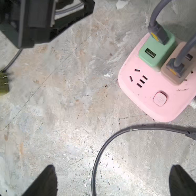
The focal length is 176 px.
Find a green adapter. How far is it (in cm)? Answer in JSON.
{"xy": [155, 50], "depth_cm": 19.0}
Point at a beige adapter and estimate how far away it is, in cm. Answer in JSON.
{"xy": [170, 72], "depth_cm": 18.3}
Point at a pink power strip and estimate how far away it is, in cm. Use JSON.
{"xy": [160, 88], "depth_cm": 23.0}
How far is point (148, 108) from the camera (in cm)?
23.1
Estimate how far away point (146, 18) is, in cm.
27.4
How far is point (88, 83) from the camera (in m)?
0.295
